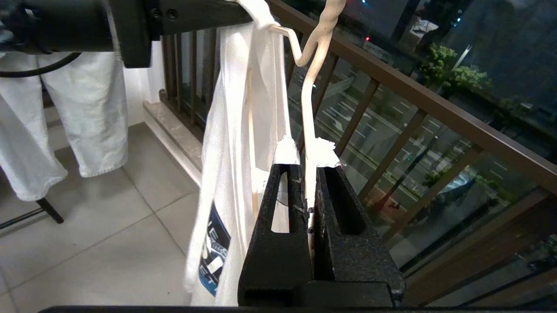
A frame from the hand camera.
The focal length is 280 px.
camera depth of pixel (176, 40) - 103.9 centimetres
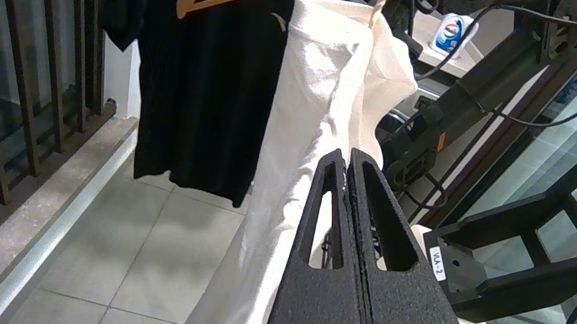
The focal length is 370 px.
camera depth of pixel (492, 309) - 32.1 centimetres
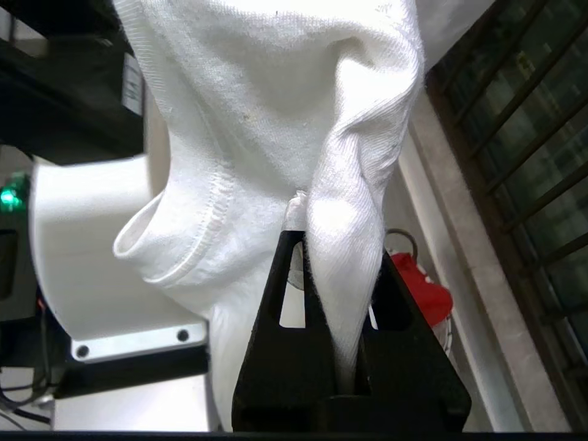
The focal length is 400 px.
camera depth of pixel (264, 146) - 12.5 centimetres
